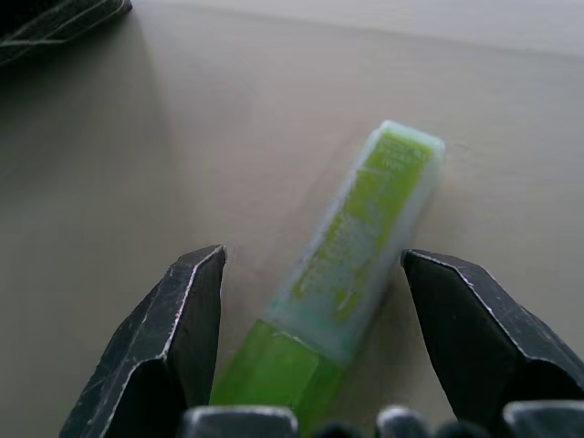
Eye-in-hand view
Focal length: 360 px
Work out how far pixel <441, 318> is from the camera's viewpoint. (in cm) 8.1 centimeters
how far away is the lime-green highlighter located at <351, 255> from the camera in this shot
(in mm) 98 millimeters
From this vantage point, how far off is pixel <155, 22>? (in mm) 183 millimeters
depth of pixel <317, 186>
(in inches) 5.0 inches
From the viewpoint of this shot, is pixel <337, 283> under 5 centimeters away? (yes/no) No
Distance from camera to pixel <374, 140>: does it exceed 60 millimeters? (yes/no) Yes
